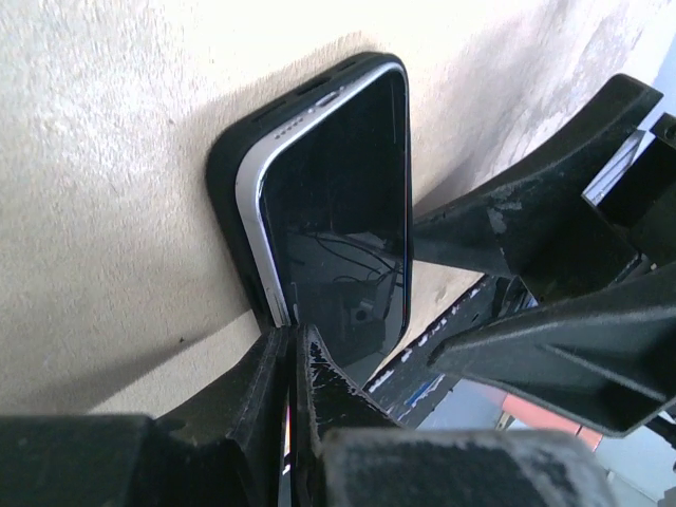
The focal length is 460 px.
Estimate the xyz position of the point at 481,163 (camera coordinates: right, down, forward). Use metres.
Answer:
(0.079, -0.050, 0.257)

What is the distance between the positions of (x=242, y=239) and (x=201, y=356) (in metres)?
0.05

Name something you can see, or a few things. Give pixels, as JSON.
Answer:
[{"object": "silver edge band", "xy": [252, 201]}]

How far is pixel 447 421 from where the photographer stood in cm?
46.2

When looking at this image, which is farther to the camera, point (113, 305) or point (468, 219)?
point (468, 219)

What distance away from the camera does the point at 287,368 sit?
0.396 ft

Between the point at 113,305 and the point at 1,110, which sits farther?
the point at 113,305

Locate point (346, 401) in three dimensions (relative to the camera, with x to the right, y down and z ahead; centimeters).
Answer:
(0.2, 2.7, 8.4)

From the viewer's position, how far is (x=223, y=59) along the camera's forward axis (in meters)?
0.11

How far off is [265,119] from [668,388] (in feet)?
0.52

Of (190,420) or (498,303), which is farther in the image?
(498,303)

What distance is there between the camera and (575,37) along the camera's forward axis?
0.932 ft

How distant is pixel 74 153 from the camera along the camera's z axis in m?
0.09

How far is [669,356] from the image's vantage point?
158 mm

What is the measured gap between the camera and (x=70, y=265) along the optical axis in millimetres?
99

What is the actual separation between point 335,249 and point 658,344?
0.12 m

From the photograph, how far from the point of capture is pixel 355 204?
0.15 meters

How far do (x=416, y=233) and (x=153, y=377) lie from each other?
0.12m
